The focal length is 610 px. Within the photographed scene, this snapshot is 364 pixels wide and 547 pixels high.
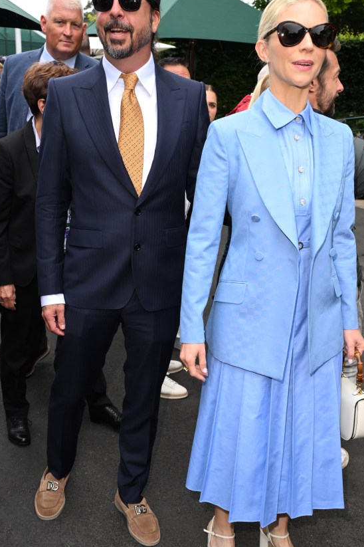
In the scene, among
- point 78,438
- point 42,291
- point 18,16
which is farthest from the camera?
point 18,16

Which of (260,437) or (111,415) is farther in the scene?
(111,415)

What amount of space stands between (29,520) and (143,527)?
0.57 metres

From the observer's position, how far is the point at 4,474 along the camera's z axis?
3.36 m

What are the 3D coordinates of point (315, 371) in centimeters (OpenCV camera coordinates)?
(53, 39, 242)

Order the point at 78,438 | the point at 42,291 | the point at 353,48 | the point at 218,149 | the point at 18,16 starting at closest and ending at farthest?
the point at 218,149, the point at 42,291, the point at 78,438, the point at 18,16, the point at 353,48

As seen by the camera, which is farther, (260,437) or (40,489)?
(40,489)

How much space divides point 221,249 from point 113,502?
5.72 meters

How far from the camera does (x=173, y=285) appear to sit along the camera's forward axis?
2710 mm

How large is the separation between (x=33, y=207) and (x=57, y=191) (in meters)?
0.90

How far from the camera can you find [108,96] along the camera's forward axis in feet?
8.41

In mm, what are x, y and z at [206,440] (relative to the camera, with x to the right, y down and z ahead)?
(98, 679, 2500)

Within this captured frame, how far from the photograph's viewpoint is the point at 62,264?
2.68 m

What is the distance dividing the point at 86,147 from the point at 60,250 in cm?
47

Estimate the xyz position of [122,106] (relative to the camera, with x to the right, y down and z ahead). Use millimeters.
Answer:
(-250, -701, 2575)

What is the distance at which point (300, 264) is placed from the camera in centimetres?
229

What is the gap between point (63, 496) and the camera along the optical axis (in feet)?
10.1

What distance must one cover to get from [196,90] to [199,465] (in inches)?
62.7

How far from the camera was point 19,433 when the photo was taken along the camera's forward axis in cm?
366

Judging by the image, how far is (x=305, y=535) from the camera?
295cm

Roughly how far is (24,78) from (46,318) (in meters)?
1.43

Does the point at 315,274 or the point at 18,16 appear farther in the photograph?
the point at 18,16

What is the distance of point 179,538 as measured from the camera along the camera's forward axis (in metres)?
2.90
